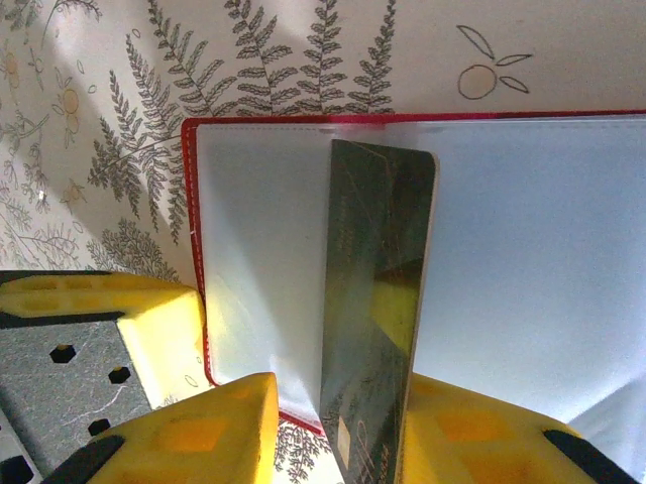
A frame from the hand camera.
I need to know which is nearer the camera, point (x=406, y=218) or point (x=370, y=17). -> point (x=406, y=218)
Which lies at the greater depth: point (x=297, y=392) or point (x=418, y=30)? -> point (x=297, y=392)
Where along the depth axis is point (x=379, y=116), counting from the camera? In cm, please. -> approx. 10.6 centimetres
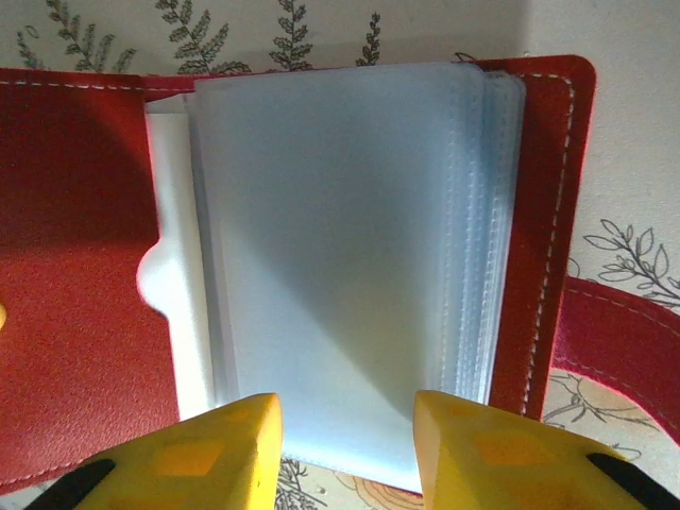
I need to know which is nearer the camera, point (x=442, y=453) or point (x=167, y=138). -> point (x=442, y=453)
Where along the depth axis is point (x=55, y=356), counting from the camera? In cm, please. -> approx. 10.2 centimetres
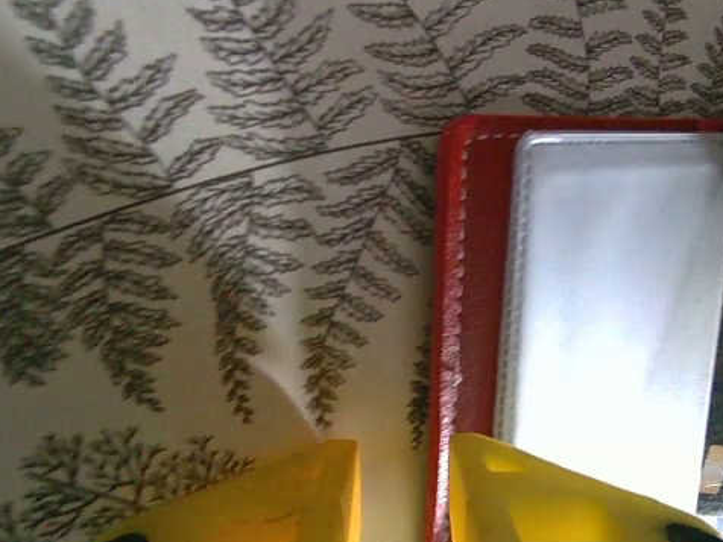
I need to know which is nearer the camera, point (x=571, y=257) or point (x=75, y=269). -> point (x=75, y=269)
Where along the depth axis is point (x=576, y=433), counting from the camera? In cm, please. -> approx. 10.4 centimetres
